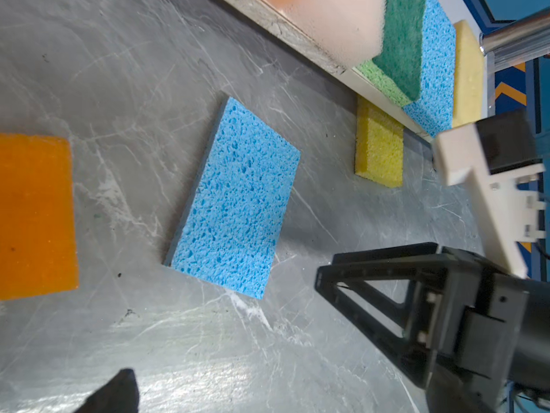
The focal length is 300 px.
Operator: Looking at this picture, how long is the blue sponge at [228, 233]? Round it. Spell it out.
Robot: Twelve centimetres.
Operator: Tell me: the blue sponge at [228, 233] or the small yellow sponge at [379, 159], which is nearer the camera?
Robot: The blue sponge.
